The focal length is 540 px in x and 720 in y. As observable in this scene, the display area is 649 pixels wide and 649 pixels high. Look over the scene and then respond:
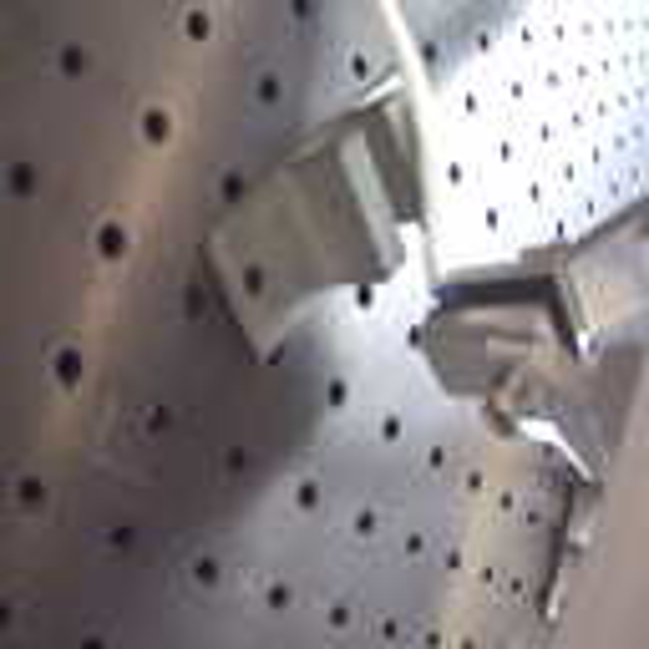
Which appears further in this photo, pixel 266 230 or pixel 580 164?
pixel 580 164

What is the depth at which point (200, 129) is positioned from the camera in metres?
0.130

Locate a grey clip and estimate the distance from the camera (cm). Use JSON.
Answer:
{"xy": [316, 230], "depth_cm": 14.3}

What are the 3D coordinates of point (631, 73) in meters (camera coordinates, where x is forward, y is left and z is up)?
(0.291, -0.193, 0.123)

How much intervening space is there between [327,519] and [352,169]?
78mm

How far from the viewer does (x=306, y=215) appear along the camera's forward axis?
14.3 centimetres

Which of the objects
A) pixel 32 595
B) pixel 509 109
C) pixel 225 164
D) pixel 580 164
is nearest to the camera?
pixel 32 595

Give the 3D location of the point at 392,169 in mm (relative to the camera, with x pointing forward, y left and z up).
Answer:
(139, -17, 32)

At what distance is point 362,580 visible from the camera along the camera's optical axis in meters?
0.165

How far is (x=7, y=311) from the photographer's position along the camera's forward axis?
0.104 m

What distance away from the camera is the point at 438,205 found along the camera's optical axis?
0.131m

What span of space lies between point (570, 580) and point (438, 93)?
0.182m

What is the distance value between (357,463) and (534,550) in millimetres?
117

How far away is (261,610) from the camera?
0.143 metres

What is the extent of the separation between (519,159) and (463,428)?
0.089 m

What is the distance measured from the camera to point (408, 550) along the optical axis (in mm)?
184

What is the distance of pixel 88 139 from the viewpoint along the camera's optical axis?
113mm

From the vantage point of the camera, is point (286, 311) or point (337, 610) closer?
point (286, 311)
